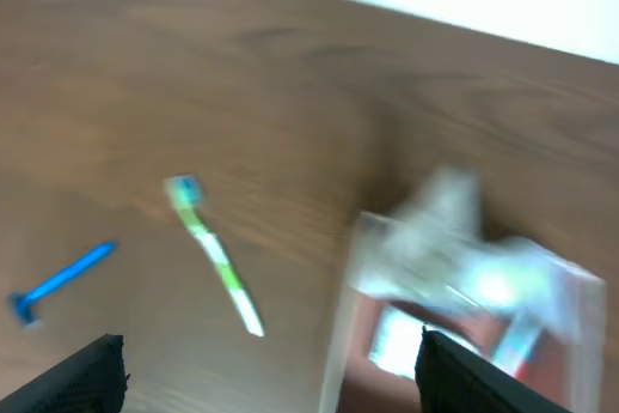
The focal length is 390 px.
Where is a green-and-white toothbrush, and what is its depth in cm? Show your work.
Location: (215, 256)
Edges: (176, 176), (247, 330)
Apparent span = sqrt((247 - 176)^2 + (330 - 176)^2) = 170 px
Real span: about 18.6 cm
Depth = focal length * real span / apparent span = 390 * 18.6 / 170 = 42.7 cm
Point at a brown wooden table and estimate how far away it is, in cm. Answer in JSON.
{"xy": [23, 109], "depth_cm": 46.6}
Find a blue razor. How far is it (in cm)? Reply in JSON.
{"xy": [61, 281], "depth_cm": 41.1}
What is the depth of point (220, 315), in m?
0.40
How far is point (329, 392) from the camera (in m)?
0.38
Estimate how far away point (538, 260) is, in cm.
40.8
